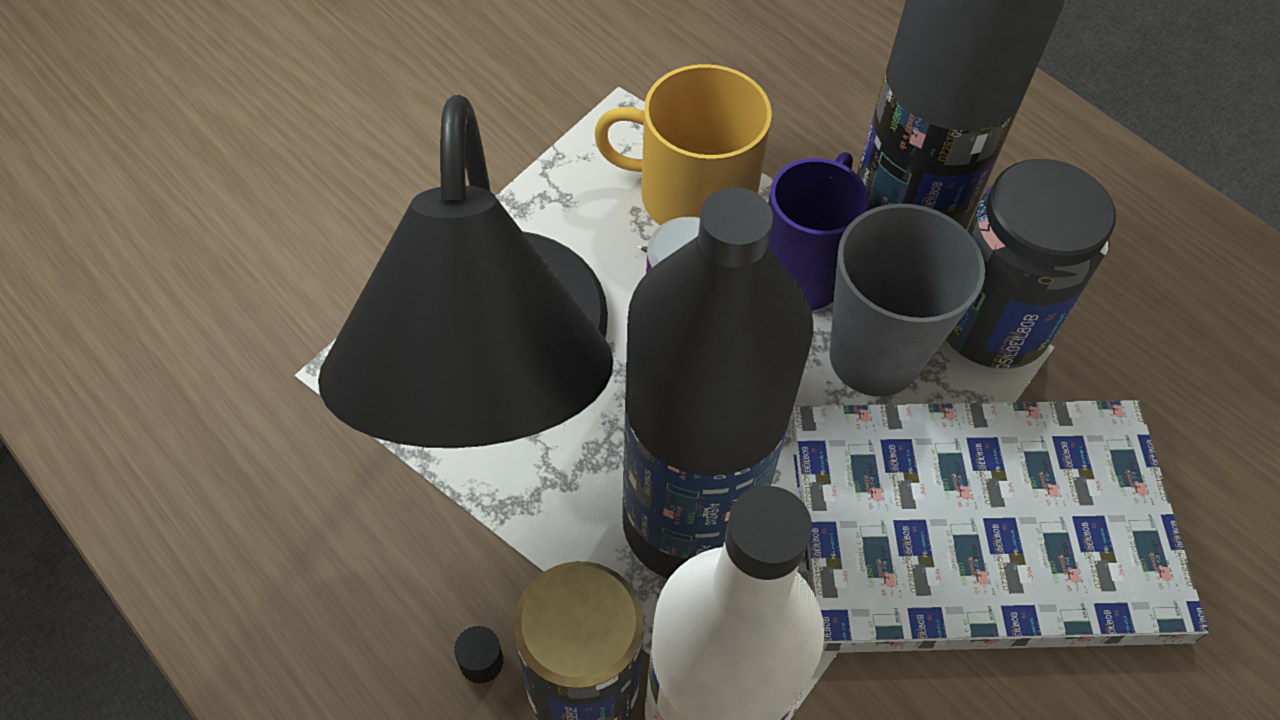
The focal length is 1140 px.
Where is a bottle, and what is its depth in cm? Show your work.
Position in the image: (708, 380)
Opposite edges: (626, 380), (799, 385)
Apparent size = √((799 − 626)² + (385 − 380)²) = 173 px
Real size ≈ 8.3 cm
Depth = focal length × real size / apparent size = 1140 × 8.3 / 173 = 54.7 cm
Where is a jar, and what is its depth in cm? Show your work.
Position in the image: (1032, 259)
Opposite edges: (963, 355), (1079, 168)
Apparent size = √((1079 − 963)² + (355 − 168)²) = 220 px
Real size ≈ 14.7 cm
Depth = focal length × real size / apparent size = 1140 × 14.7 / 220 = 76.2 cm
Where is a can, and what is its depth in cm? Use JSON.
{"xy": [580, 643], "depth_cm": 56.8}
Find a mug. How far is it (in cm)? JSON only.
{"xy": [819, 208], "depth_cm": 81.7}
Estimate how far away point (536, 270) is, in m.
0.546
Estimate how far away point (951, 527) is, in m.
0.713
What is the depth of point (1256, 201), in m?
1.861
